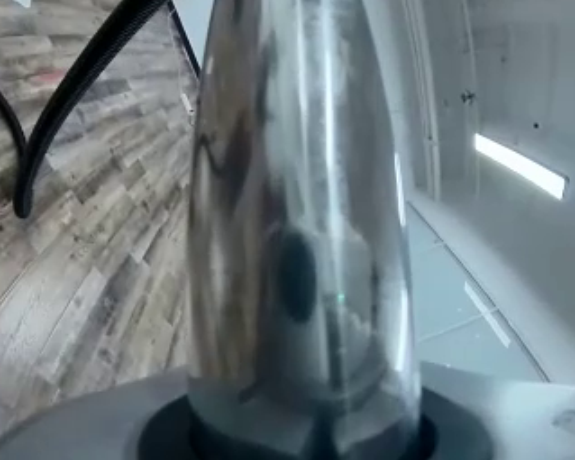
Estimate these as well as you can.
The estimated depth of pixel column 467, row 220 from the camera is 3.26 metres.
Pixel column 65, row 331 and pixel column 419, row 298 sit about 2.91 metres from each other.
Along the camera's viewing axis, pixel column 496, row 125 is 2.92 metres out.
Comparing pixel column 485, row 181 with pixel column 543, row 112, the nearer to the camera is pixel column 543, row 112.
